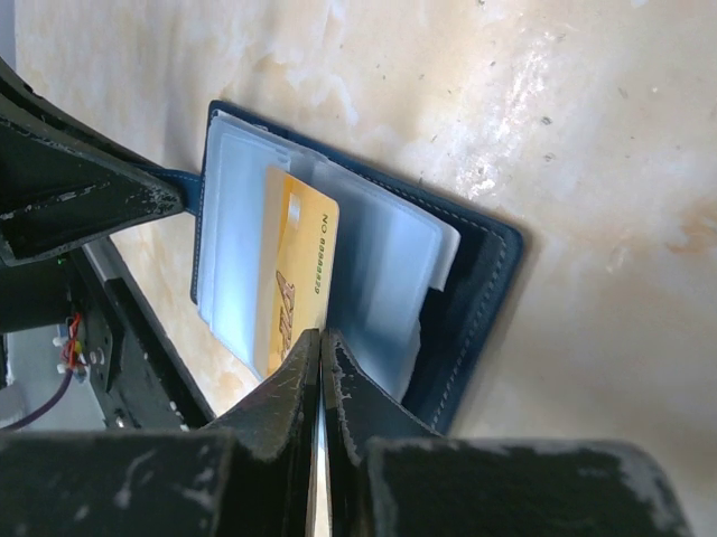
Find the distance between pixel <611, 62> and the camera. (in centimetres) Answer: Depth: 10.5 cm.
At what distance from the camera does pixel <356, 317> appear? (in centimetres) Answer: It's roughly 15.1 cm from the lens.
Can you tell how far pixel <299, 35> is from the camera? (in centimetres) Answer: It's 17.3 cm away.
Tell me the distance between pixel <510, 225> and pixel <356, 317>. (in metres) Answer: Roughly 0.053 m.
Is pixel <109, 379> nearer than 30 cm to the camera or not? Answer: no
